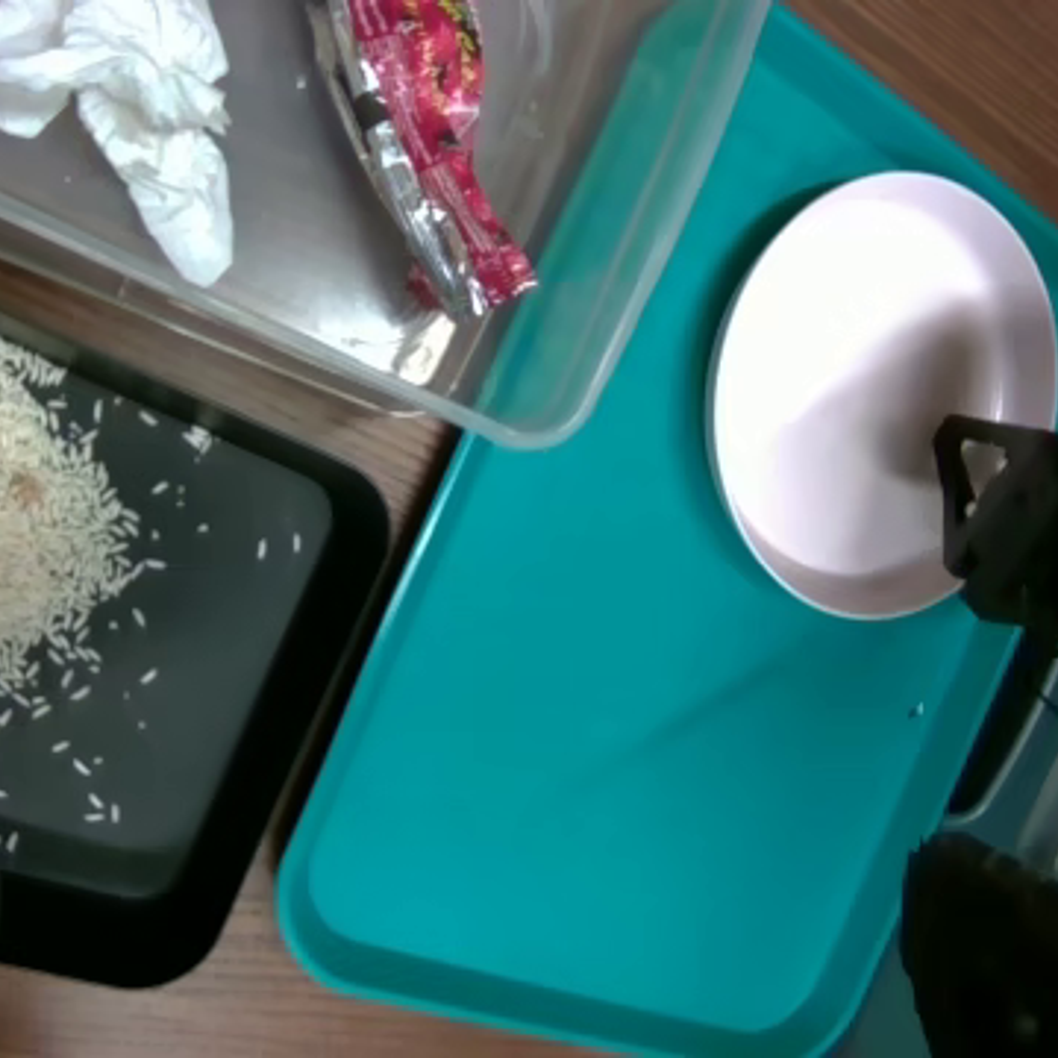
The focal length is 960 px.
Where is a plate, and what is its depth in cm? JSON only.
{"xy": [891, 324], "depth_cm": 41.2}
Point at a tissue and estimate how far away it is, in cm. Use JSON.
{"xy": [127, 57], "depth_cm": 25.4}
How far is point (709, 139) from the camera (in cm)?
25.9
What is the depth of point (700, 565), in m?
0.403
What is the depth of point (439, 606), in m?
0.363
